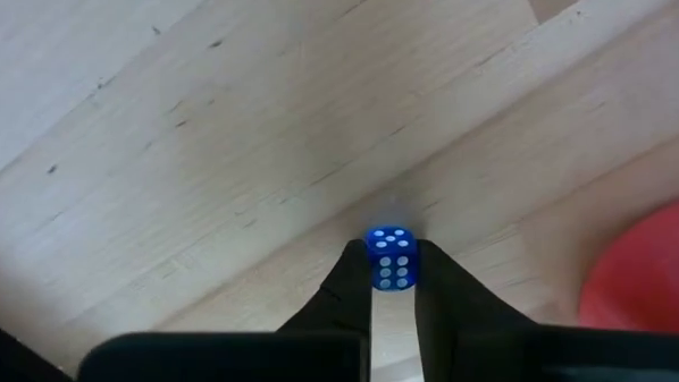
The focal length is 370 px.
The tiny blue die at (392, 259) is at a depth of 9.7 centimeters.
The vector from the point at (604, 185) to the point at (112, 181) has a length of 13.6 centimeters.
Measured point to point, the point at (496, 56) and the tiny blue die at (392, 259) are 5.6 centimeters apart.
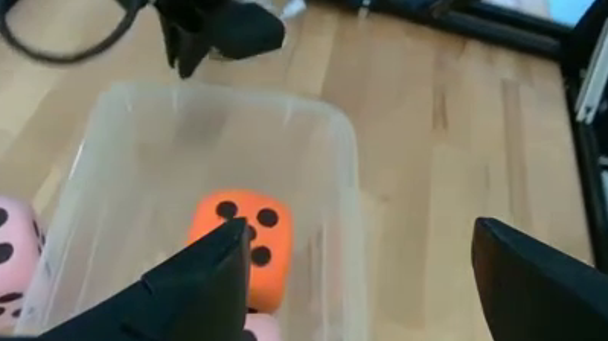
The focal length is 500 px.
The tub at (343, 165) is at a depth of 35.3 centimeters.
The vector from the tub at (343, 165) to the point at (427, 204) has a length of 20.9 centimeters.
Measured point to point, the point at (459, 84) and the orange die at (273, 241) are 39.8 centimeters apart.
